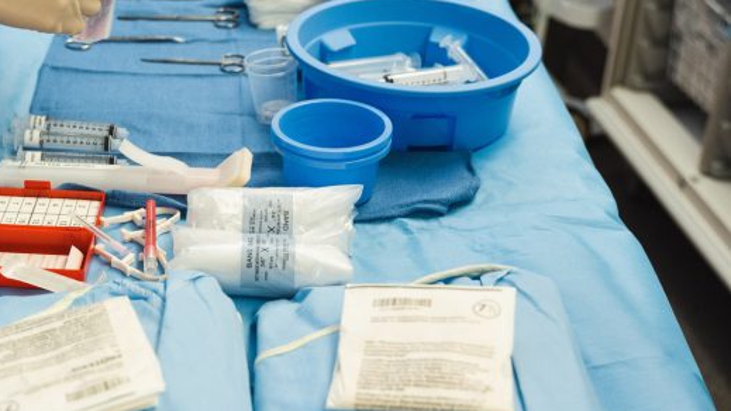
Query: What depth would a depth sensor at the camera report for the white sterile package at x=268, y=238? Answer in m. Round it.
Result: roughly 1.4 metres
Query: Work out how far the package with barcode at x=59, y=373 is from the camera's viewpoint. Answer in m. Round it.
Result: roughly 1.2 metres
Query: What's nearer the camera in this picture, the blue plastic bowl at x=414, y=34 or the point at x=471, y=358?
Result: the point at x=471, y=358
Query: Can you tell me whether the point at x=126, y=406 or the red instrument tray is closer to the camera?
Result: the point at x=126, y=406
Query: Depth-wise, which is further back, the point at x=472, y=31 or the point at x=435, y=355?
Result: the point at x=472, y=31
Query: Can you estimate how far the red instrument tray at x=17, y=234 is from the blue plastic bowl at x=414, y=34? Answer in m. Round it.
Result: roughly 0.6 metres
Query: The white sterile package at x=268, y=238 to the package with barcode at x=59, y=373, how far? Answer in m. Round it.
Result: roughly 0.3 metres
